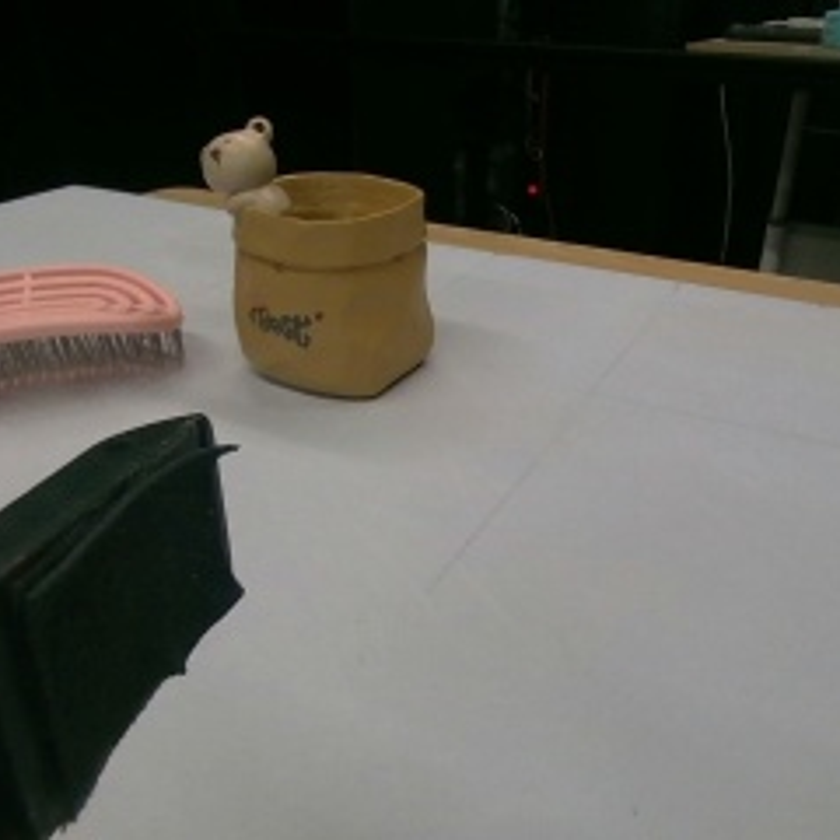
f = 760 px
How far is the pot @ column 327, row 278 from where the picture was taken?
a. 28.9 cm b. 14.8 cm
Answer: a
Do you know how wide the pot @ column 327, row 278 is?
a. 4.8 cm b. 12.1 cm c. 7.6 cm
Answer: c
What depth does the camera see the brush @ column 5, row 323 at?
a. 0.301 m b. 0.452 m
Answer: a
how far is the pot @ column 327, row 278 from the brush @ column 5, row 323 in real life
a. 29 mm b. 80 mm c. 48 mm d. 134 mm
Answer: d
